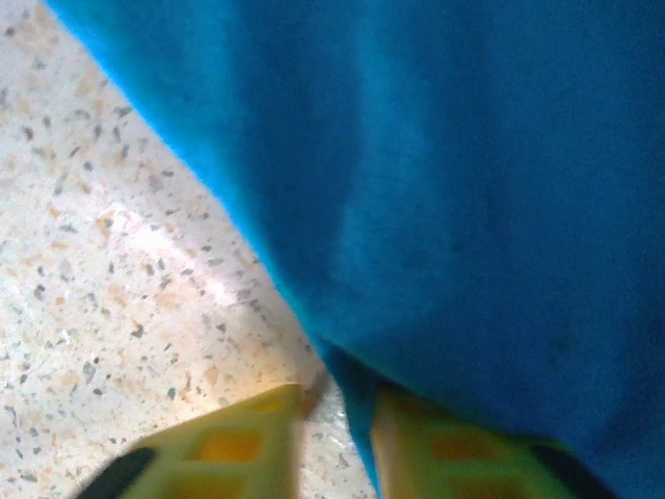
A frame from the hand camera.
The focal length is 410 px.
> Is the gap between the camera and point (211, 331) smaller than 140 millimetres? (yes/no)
yes
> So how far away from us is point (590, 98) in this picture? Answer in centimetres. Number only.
6.8
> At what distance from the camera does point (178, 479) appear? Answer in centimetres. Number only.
5.9
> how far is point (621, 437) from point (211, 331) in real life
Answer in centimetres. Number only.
8.6
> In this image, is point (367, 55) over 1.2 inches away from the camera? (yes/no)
yes
